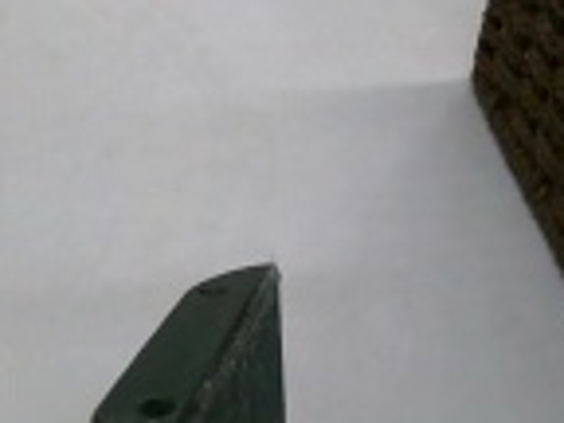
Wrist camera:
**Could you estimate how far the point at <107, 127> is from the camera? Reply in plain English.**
That's 30.7 centimeters.

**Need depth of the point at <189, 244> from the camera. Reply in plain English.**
The depth is 26.9 centimeters.

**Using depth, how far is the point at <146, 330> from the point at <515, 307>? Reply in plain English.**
Roughly 10.9 centimeters.

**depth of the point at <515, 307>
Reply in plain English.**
About 25.4 centimeters.

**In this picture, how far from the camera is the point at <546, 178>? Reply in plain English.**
Close to 27.4 centimeters.

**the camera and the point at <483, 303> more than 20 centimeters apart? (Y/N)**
Y.

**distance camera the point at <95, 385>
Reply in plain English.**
The depth is 23.0 centimeters.

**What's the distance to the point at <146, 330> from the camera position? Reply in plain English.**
Maybe 24.4 centimeters.

